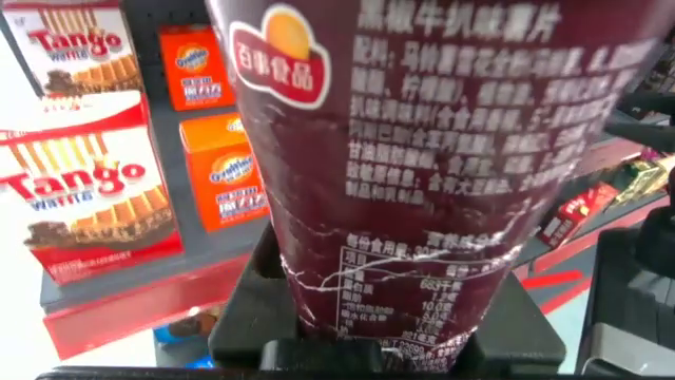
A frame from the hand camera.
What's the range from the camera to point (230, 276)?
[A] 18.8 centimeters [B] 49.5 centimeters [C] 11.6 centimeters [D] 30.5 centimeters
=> D
